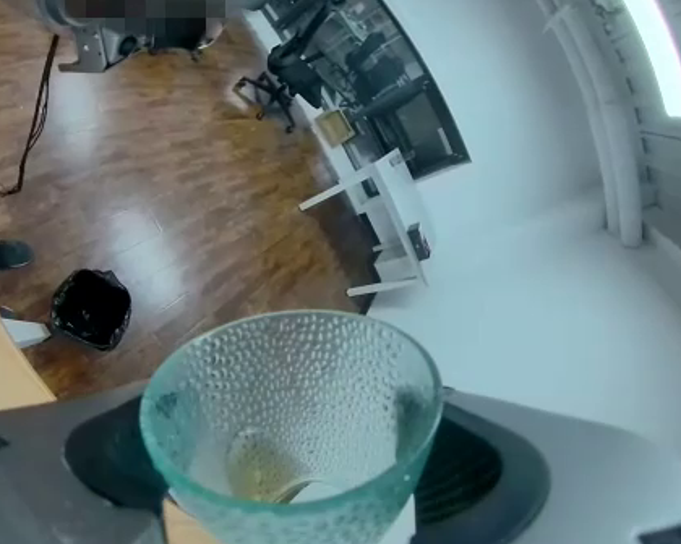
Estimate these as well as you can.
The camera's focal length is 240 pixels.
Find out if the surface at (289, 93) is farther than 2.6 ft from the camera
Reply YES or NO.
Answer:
YES
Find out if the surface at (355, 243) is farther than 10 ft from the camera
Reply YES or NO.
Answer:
NO
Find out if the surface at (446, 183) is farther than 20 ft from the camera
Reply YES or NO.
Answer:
NO
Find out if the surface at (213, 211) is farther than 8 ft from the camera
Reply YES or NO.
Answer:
NO
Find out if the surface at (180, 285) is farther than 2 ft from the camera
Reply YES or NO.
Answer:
YES
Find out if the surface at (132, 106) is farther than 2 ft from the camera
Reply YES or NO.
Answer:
YES
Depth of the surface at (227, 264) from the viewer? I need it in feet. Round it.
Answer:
4 ft
